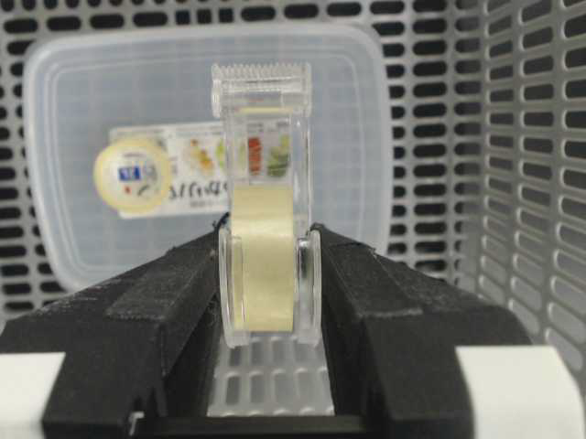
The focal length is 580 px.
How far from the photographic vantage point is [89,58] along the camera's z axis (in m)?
0.344

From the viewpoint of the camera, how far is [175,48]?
1.124ft

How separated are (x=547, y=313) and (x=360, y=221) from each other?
0.121 m

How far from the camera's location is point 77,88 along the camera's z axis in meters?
0.347

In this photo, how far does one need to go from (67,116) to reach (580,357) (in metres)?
0.312

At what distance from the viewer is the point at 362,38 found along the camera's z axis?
1.137 ft

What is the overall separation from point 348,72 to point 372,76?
0.048ft

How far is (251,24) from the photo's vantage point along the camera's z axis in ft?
1.114

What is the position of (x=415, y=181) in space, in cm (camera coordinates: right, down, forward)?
(8.8, -2.3, 38.7)

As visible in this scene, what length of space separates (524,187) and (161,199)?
21.0 cm

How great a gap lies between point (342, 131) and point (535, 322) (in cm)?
15.8

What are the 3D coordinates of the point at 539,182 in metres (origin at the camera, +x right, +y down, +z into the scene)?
(0.139, -0.018, 0.314)

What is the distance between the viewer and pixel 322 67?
35.3 centimetres

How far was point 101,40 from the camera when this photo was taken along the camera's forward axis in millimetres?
340

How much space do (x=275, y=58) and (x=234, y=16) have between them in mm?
34

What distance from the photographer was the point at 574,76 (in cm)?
27.4

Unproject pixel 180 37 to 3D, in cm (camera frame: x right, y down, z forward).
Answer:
(-6.0, -10.4, 34.1)

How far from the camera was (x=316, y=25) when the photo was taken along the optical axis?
34.1cm
